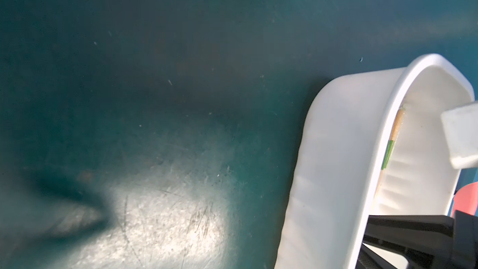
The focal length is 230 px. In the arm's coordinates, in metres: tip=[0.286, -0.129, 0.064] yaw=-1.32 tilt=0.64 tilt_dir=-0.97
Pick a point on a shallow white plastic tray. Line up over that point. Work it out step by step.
Shallow white plastic tray: pixel (352, 112)
Spot straight below the gripper: (201, 208)
Gap right in the picture ≈ 0.074 m
Gap up in the picture ≈ 0.052 m
Picture right, in the arm's axes = (cos(yaw), sin(yaw)) = (cos(-1.32), sin(-1.32)) = (0.248, -0.969)
Picture up, in the arm's axes = (-sin(yaw), cos(yaw)) = (0.969, 0.248)
Move = gap right * picture right + gap up * picture up = 0.074 * (0.248, -0.969) + 0.052 * (0.969, 0.248) = (0.069, -0.059) m
Goal = tip + move = (0.286, -0.129) + (0.069, -0.059) = (0.355, -0.188) m
Distance to move = sqrt(0.069^2 + (-0.059)^2) = 0.091 m
Lined up already (within 0.02 m)? 0.091 >= 0.02, so no
